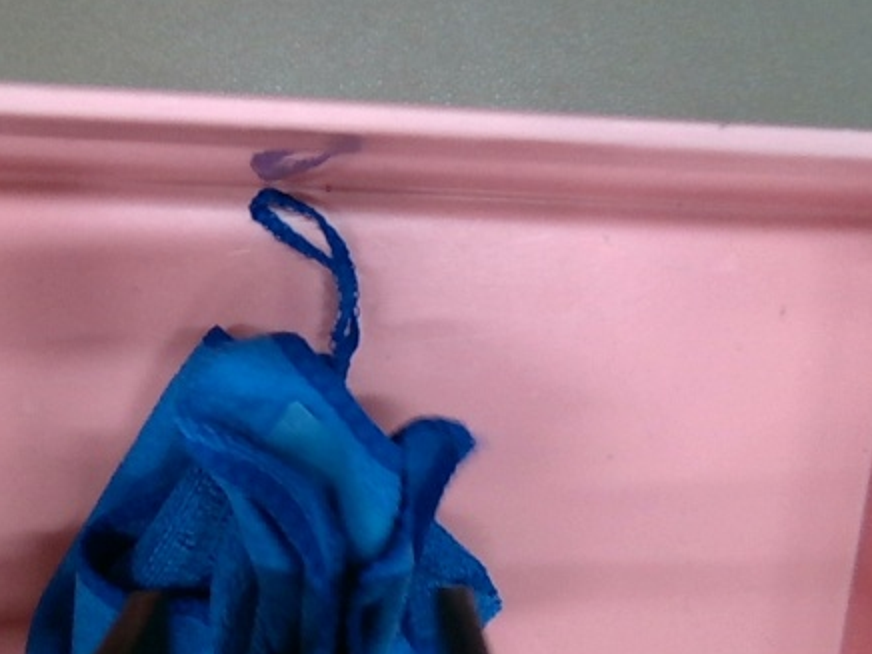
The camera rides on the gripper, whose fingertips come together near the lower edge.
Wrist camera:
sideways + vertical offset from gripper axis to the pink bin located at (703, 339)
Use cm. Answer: 10.8 centimetres right, 5.5 centimetres up
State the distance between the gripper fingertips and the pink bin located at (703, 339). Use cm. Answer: 13.3 centimetres
